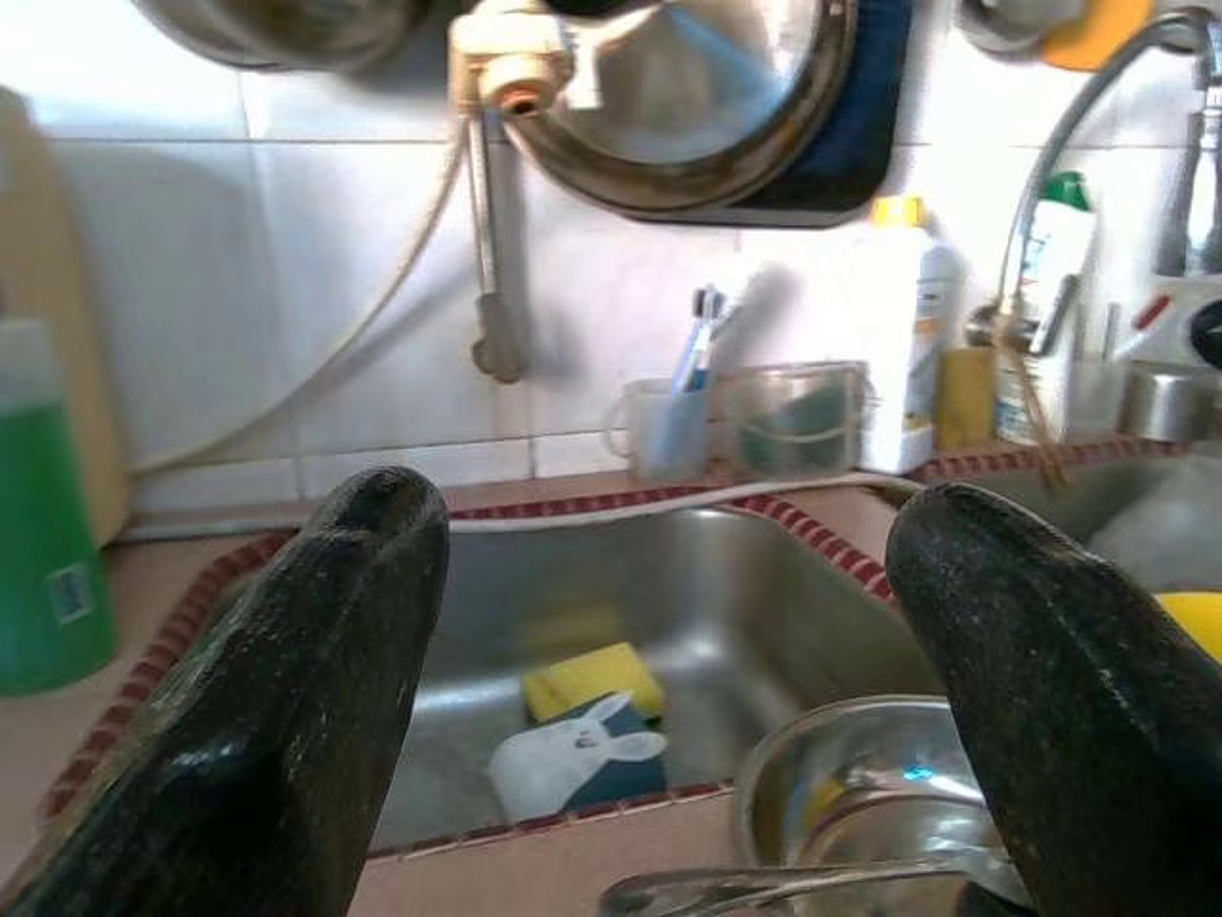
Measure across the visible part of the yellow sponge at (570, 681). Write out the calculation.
Actual size: about 10.2 cm
Opposite edges: (523, 683), (655, 680)
Size in pixels = sqrt((655 - 523)^2 + (683 - 680)^2) = 132 px
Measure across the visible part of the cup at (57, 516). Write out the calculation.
Actual size: about 14.8 cm
Opposite edges: (57, 375), (57, 684)
Size in pixels = 684 - 375 = 309 px
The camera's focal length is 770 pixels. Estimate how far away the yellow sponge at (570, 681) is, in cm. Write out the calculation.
Depth = focal length * actual size / size in pixels = 770 * 10.2 / 132 = 59.5 cm
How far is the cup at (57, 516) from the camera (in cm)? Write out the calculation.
Depth = focal length * actual size / size in pixels = 770 * 14.8 / 309 = 36.9 cm
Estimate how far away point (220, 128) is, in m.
0.55
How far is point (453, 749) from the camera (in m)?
0.57
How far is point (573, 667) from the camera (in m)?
0.61
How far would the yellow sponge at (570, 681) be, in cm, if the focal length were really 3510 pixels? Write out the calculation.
Depth = focal length * actual size / size in pixels = 3510 * 10.2 / 132 = 271.2 cm
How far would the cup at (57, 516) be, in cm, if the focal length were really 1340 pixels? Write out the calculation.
Depth = focal length * actual size / size in pixels = 1340 * 14.8 / 309 = 64.2 cm
